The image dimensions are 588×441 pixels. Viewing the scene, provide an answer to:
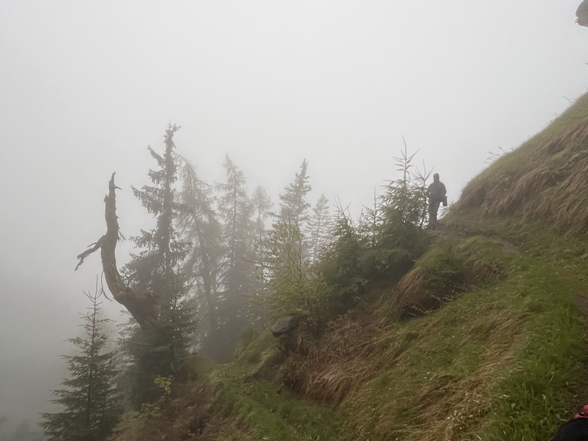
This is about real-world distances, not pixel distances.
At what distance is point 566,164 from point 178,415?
60.8 feet

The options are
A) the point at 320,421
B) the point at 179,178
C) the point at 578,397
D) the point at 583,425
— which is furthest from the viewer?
the point at 179,178

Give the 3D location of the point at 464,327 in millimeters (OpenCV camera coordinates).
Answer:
(4171, 2733, 8462)

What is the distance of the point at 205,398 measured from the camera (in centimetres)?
1276

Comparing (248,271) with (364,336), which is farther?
(248,271)

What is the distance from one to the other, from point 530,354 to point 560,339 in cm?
66

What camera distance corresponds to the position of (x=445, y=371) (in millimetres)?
7069

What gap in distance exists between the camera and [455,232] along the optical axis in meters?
15.4

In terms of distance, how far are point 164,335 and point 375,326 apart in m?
10.1

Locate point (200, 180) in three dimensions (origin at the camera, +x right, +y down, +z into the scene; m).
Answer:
(-8.99, -3.55, 31.33)

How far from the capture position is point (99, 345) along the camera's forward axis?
39.2 feet

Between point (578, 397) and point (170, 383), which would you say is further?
point (170, 383)

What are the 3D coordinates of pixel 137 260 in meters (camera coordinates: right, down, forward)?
(-11.95, 3.10, 24.04)

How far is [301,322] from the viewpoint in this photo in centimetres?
1236

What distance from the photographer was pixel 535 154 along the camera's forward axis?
1703 cm

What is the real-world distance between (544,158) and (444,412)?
565 inches

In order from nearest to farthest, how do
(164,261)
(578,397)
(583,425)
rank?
(583,425) → (578,397) → (164,261)

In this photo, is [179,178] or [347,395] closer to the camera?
[347,395]

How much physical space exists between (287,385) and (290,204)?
71.8 feet

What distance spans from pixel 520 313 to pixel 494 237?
22.5ft

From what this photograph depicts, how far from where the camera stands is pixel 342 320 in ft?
40.2

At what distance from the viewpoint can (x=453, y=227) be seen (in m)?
16.1

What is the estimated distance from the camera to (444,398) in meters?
6.33
